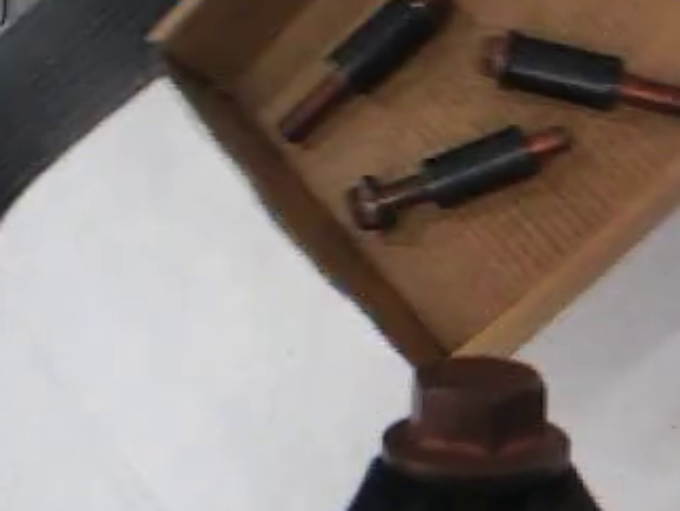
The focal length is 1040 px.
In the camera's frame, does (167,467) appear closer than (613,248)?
No

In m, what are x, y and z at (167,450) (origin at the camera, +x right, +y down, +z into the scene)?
(-0.058, 0.066, 0.366)

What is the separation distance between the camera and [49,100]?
16.18 inches

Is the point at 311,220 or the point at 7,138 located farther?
the point at 7,138

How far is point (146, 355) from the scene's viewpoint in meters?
0.375

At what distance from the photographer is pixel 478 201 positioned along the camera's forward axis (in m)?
0.345

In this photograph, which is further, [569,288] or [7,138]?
[7,138]

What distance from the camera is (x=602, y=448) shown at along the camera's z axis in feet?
1.046

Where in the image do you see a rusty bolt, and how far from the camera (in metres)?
(474, 408), 0.105 metres

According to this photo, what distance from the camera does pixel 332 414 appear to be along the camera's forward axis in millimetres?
349

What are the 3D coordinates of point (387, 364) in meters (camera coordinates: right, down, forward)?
(0.016, 0.036, 0.346)

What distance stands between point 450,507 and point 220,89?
293 mm

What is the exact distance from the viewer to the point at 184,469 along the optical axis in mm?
362

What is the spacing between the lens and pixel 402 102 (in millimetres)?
361

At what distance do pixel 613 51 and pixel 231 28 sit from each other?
13.2 centimetres

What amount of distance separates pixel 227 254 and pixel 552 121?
0.402 feet

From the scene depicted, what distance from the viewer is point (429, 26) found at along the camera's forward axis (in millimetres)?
354

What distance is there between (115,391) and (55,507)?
0.043 meters
